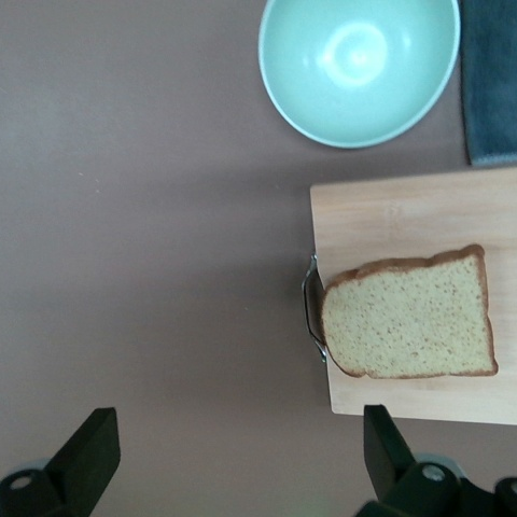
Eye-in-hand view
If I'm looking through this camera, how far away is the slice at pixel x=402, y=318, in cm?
36.2 cm.
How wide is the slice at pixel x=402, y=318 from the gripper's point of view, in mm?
137 mm.
